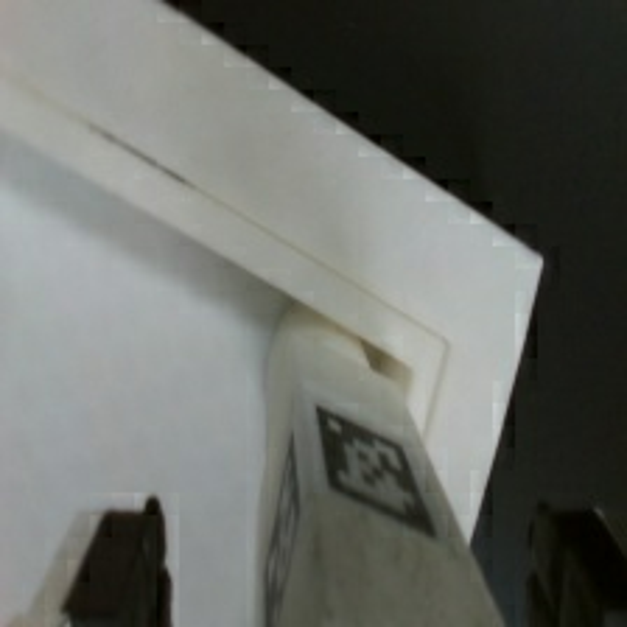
Question: Is point (x=538, y=68) nearer than 0.07 metres to the camera or not?
Answer: Nope.

Question: Which sits in front relative to the camera, point (x=513, y=435) or point (x=85, y=426)?
Answer: point (x=85, y=426)

Question: Determine whether point (x=480, y=449) is positioned farther from the camera than point (x=564, y=337).
Answer: Nope.

Question: Please report the distance between the lens and point (x=135, y=303). In m, please. Leave out the unit.
Answer: 0.136

Question: Compute the depth of point (x=85, y=158) in camera coordinates. In m, please. Leave out the unit.
Answer: 0.102

Question: Next, the distance between point (x=564, y=337) and point (x=135, y=303). In m, please. Leave out the unit.
Answer: 0.145

Question: How much distance lies between point (x=85, y=426) and point (x=85, y=158), point to point in m? Leave out the unit.
Answer: 0.059

